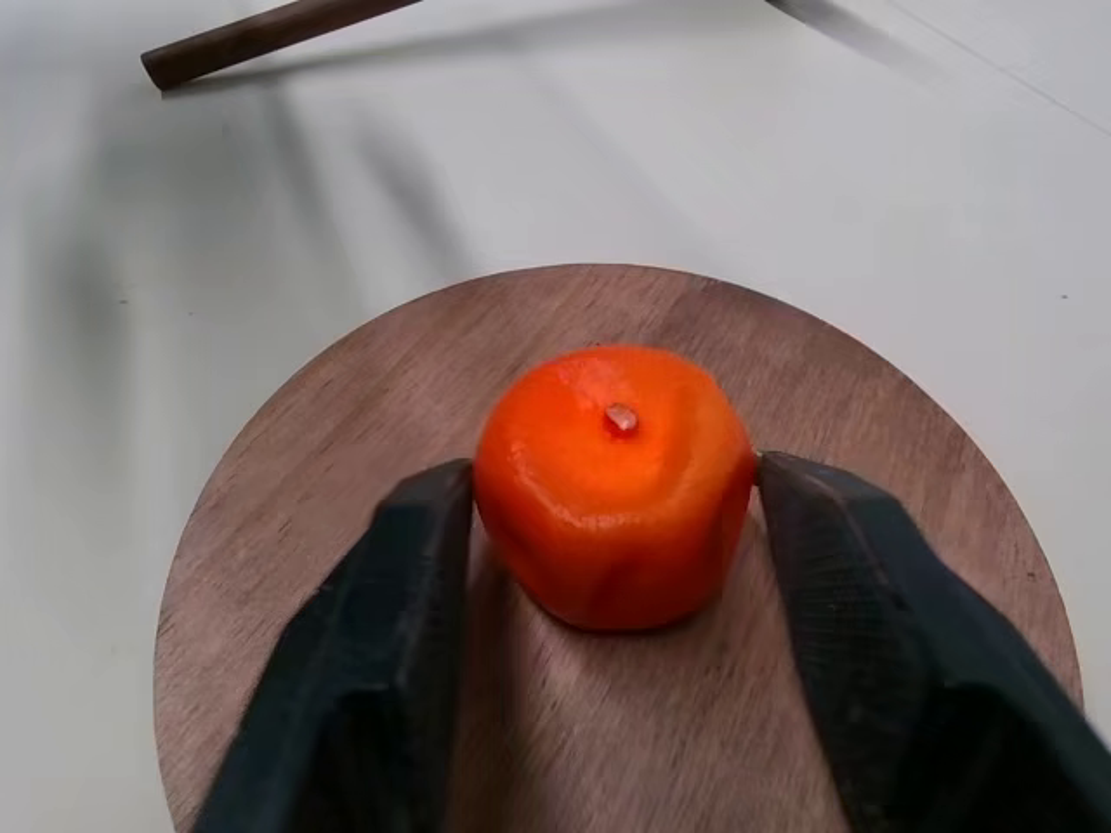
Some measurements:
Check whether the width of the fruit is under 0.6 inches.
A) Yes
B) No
B)

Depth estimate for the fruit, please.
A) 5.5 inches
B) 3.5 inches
B)

